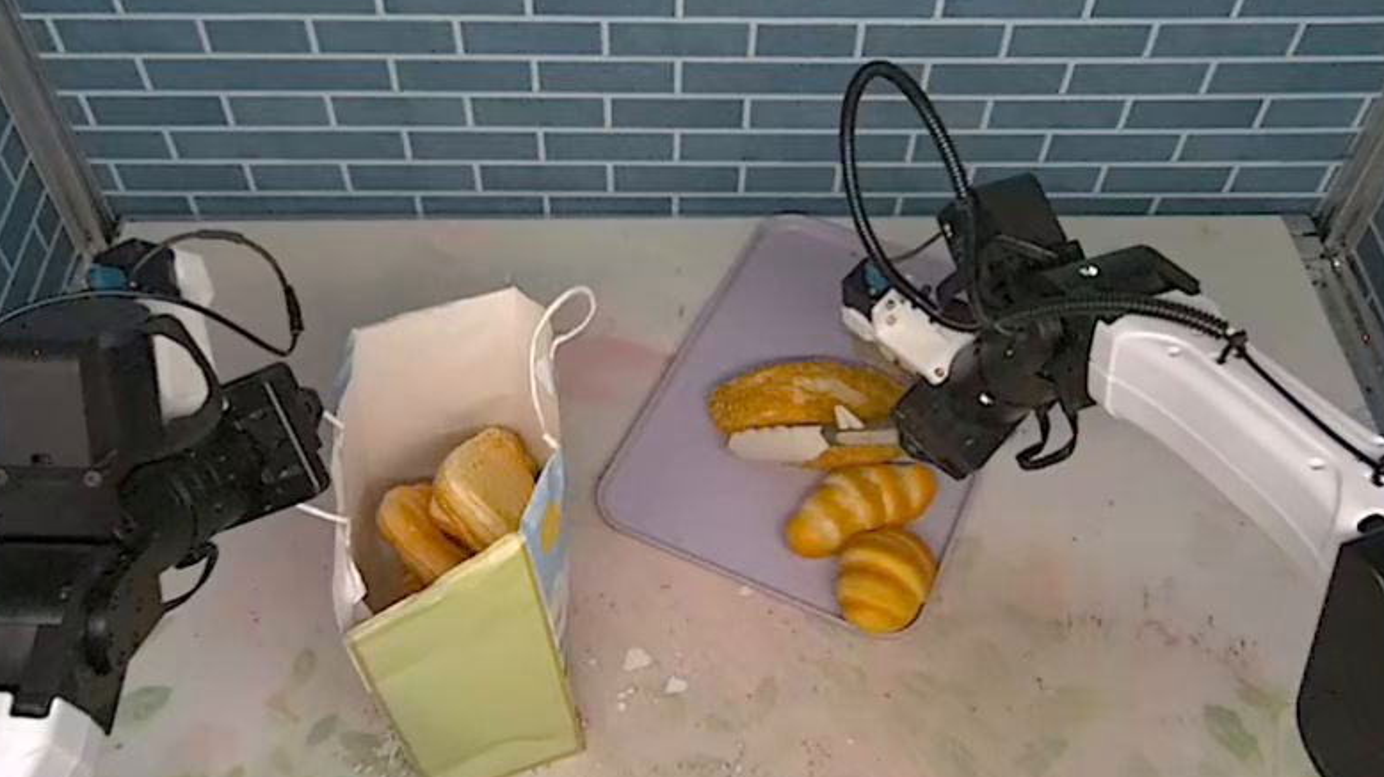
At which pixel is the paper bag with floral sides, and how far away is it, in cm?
(447, 452), 85.1 cm
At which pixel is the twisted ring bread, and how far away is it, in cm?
(413, 543), 83.4 cm
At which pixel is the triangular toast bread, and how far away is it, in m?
(479, 495), 0.823 m
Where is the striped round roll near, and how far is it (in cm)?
(885, 575), 95.1 cm
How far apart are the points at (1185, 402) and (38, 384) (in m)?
0.50
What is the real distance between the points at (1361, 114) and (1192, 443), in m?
0.73
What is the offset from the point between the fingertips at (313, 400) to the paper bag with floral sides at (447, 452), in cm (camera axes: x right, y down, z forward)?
5.6, 3.9, 11.3
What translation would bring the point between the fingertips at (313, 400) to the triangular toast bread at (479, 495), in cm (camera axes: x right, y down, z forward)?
8.1, 6.3, 8.5
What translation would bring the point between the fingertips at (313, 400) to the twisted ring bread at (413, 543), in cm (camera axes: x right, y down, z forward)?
3.7, 9.5, 9.6
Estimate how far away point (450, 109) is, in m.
1.20
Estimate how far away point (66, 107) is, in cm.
119.1
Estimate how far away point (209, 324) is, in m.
0.56
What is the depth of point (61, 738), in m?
0.46
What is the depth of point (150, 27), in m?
1.12
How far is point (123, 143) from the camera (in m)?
1.23
